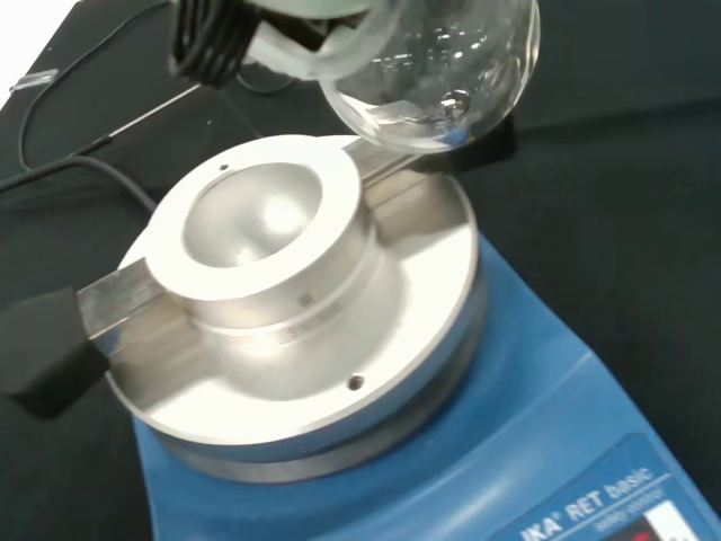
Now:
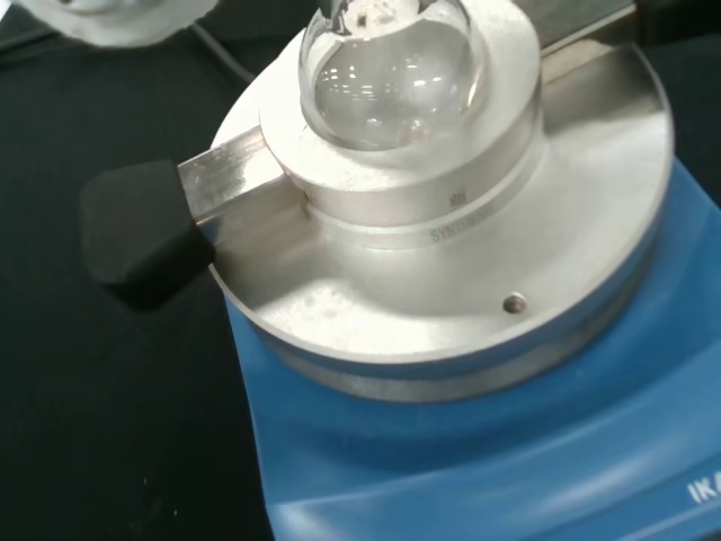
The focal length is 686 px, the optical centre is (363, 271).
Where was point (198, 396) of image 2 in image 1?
[115, 510]
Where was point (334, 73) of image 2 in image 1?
[203, 209]
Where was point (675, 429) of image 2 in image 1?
[503, 479]
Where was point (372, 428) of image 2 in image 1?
[255, 510]
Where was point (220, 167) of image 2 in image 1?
[112, 290]
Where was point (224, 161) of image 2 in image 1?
[116, 285]
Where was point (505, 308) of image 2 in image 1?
[349, 387]
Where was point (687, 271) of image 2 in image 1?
[510, 347]
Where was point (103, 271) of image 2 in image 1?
[7, 385]
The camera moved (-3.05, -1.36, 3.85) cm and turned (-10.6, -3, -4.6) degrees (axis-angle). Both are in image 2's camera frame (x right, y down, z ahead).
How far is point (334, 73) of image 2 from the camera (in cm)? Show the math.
In image 1: (203, 209)
Lens distortion: small
Corrected for the turn = (203, 209) rotated by (10.6, 3, 4.6) degrees = (246, 67)
Disparity in x = 246 - 334 = -88 px
Pixels from centre = 246 - 363 = -117 px
Depth = (focal length · move right - pixels from centre · move ahead) / disparity = (686 · (-3.05) - (-117) · 3.85) / (-88) = (-2092.3 - (-450.45)) / (-88) = -1641.85 / (-88) = 18.7 cm
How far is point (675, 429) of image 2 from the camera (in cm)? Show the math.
In image 1: (503, 479)
Lens distortion: small
Corrected for the turn = (503, 479) rotated by (10.6, 3, 4.6) degrees = (523, 360)
Disparity in x = 523 - 675 = -152 px
Pixels from centre = 523 - 363 = 160 px
Depth = (focal length · move right - pixels from centre · move ahead) / disparity = (686 · (-3.05) - 160 · 3.85) / (-152) = (-2092.3 - 616) / (-152) = -2708.3 / (-152) = 17.8 cm
